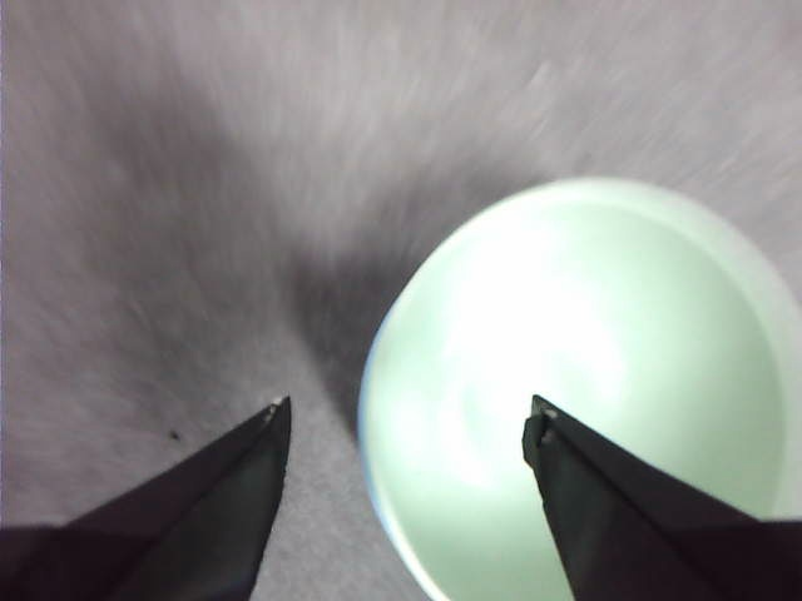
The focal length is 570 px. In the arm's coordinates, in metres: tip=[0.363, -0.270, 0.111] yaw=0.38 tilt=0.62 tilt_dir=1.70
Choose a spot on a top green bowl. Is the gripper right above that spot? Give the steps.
Top green bowl: pixel (605, 297)
Going straight down, the gripper lands at: (384, 422)
Offset right in the picture ~ 0.093 m
Offset up in the picture ~ 0.050 m
Picture right, in the arm's axes = (cos(yaw), sin(yaw)) = (cos(0.38), sin(0.38)) = (0.929, 0.371)
Picture up, in the arm's axes = (-sin(yaw), cos(yaw)) = (-0.371, 0.929)
Move = offset right * picture right + offset up * picture up = 0.093 * (0.929, 0.371) + 0.050 * (-0.371, 0.929) = (0.068, 0.081) m
Goal = tip + move = (0.363, -0.270) + (0.068, 0.081) = (0.431, -0.189) m
Length of the move = sqrt(0.068**2 + 0.081**2) = 0.106 m
Lined up (within 0.02 m)? 0.106 >= 0.02, so no
